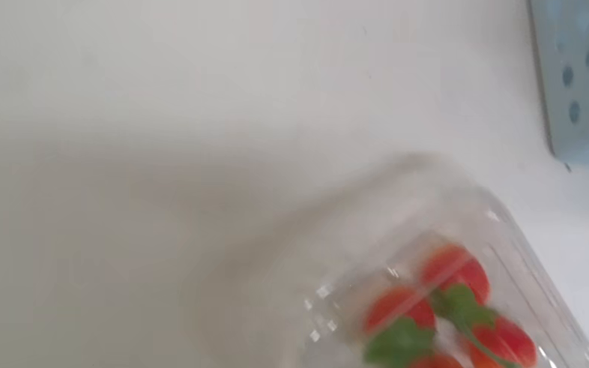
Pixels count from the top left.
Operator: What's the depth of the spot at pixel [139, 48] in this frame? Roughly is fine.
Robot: Its depth is about 21 cm.
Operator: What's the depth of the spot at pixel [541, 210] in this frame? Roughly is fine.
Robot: Its depth is about 21 cm.
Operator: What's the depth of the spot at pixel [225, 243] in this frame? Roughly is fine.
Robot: Its depth is about 19 cm.
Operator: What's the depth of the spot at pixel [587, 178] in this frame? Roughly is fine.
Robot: Its depth is about 21 cm.
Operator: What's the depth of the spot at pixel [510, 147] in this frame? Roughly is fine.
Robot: Its depth is about 21 cm.
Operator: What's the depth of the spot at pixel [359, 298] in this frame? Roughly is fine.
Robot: Its depth is about 19 cm.
